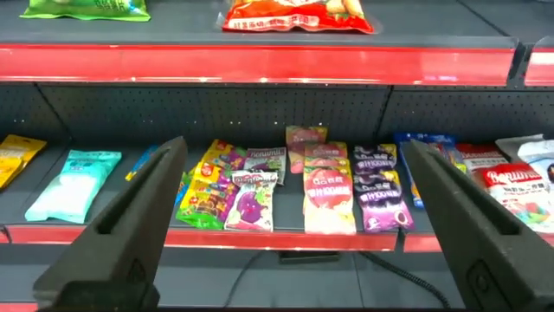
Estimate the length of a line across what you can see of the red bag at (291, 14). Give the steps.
Actual span ~ 16.1 cm
Edges: (228, 13), (364, 16)
Span in pixels = sqrt((364 - 228)**2 + (16 - 13)**2) = 136 px
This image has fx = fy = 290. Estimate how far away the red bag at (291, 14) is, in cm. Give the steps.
Depth = focal length * actual span / span in pixels = 290 * 16.1 / 136 = 34.3 cm
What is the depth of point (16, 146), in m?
0.788
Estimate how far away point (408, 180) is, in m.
0.690
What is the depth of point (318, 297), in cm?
89.9
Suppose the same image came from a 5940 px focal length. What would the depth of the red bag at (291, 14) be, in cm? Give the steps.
Depth = focal length * actual span / span in pixels = 5940 * 16.1 / 136 = 703.2 cm
